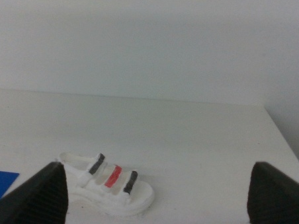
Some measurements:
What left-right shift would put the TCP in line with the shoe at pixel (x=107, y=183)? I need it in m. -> That's 0.046m left.
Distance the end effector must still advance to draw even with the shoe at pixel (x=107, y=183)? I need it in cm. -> About 19.1cm along the axis.
